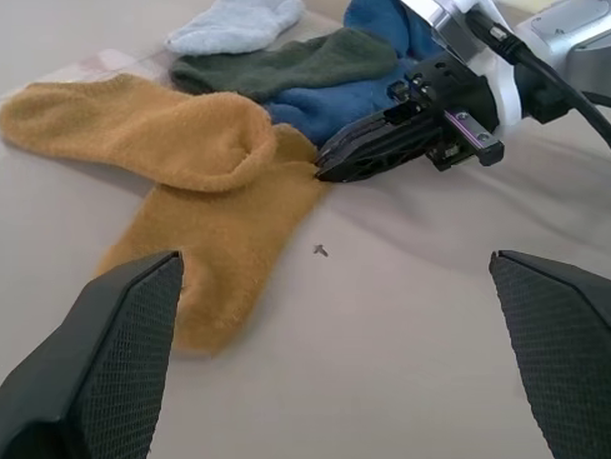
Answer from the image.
<question>How far away does the spot at pixel (569,73) sit from the point where this was shot? In cm, please. Round it. Use a full sentence.</question>
<answer>The depth at the spot at pixel (569,73) is 27 centimetres.</answer>
<question>Compute the depth of the spot at pixel (440,131) in camera coordinates. In cm, please. Round it. Use a full sentence.</question>
<answer>The distance between the lens and the spot at pixel (440,131) is 28 centimetres.</answer>
<question>The spot at pixel (486,135) — depth? In cm, please. Round it. Use a full sentence.</question>
<answer>In this image, the depth of the spot at pixel (486,135) is roughly 25 centimetres.</answer>
<question>The spot at pixel (555,408) is how far from the camera? In cm, please. Round it. Use a full sentence.</question>
<answer>Along the camera's viewing axis, the spot at pixel (555,408) is 8 centimetres out.</answer>
<question>Depth to the spot at pixel (495,264), please. In cm, please. Round it. Use a full sentence.</question>
<answer>The spot at pixel (495,264) lies at roughly 11 centimetres from the camera.</answer>
<question>Which one is closer to the lens, the spot at pixel (610,214) or the spot at pixel (233,242), in this image? Use a full sentence.</question>
<answer>Comparing the spot at pixel (610,214) and the spot at pixel (233,242), the smaller distance from the camera belongs to the spot at pixel (233,242).</answer>
<question>I want to know how far the spot at pixel (486,135) is from the spot at pixel (233,242). In cm, please. Round it. Use a full sentence.</question>
<answer>From the spot at pixel (486,135) to the spot at pixel (233,242) it is 14 centimetres.</answer>
<question>dist the spot at pixel (555,408) to the spot at pixel (495,264)? In cm, please. Round it. Use a full sentence.</question>
<answer>The spot at pixel (555,408) and the spot at pixel (495,264) are 3 centimetres apart.</answer>
